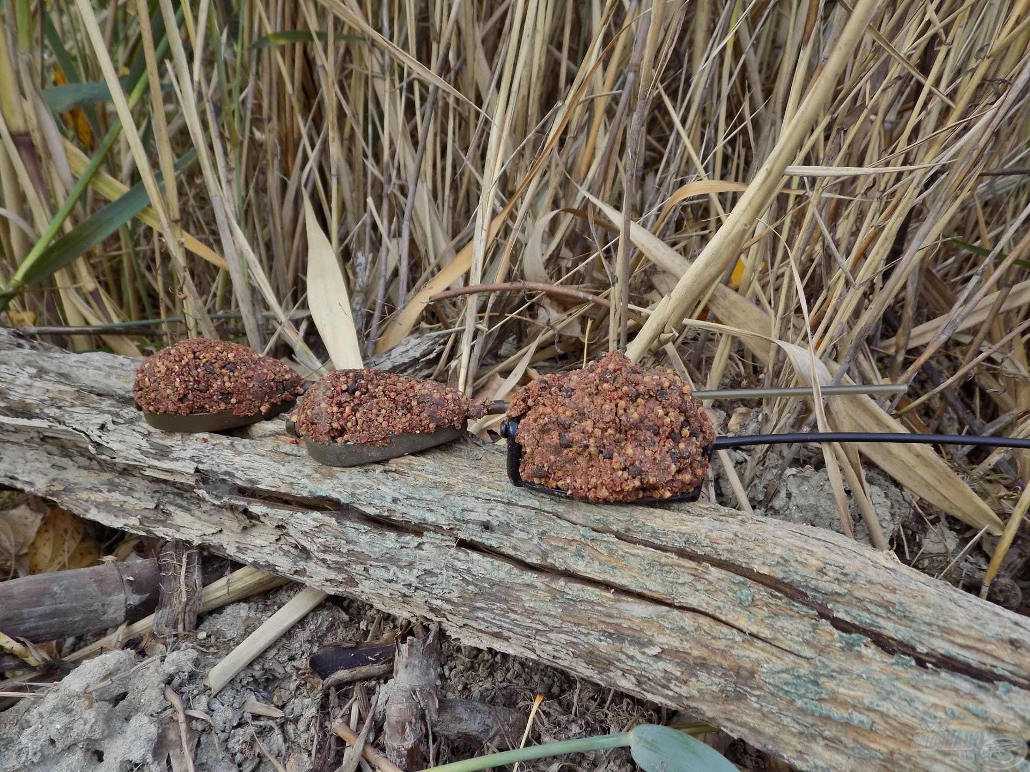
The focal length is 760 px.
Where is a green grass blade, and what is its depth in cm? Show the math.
Pixel: (93, 229)
Edge pixels: (23, 282), (196, 153)
Apparent size = √((196 − 23)² + (282 − 153)²) = 216 px
True size ≈ 8.4 cm
Depth = focal length × true size ÷ apparent size = 760 × 8.4 ÷ 216 = 29.6 cm
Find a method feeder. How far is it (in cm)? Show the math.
Pixel: (446, 436)
Edge pixels: (312, 456), (899, 389)
Apparent size = √((899 − 312)² + (456 − 389)²) = 591 px
True size ≈ 16.7 cm
Depth = focal length × true size ÷ apparent size = 760 × 16.7 ÷ 591 = 21.5 cm
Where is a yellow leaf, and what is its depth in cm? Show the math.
Pixel: (329, 296)
Edge pixels: (306, 195), (347, 366)
Apparent size = √((347 − 306)² + (366 − 195)²) = 176 px
True size ≈ 6.3 cm
Depth = focal length × true size ÷ apparent size = 760 × 6.3 ÷ 176 = 27.2 cm
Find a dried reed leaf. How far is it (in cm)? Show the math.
Pixel: (872, 418)
Edge pixels: (715, 292), (997, 533)
Apparent size = √((997 − 715)² + (533 − 292)²) = 371 px
True size ≈ 10.7 cm
Depth = focal length × true size ÷ apparent size = 760 × 10.7 ÷ 371 = 21.9 cm
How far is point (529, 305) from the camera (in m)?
0.287
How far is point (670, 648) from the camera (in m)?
0.178
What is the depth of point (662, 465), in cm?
18.7
